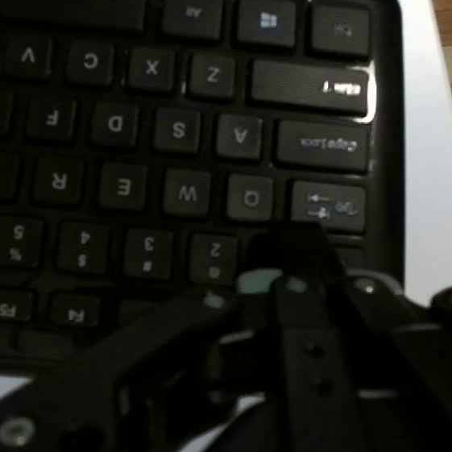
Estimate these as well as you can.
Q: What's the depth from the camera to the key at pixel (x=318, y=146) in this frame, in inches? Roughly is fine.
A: Approximately 7 in.
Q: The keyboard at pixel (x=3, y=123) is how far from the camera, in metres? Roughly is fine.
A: Approximately 0.17 m.
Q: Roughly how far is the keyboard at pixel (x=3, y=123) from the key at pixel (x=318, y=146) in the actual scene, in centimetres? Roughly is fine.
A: Approximately 9 cm.
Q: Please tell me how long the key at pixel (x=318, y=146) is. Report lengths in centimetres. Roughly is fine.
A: Approximately 3 cm.
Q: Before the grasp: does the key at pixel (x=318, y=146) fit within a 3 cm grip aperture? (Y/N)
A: Y.
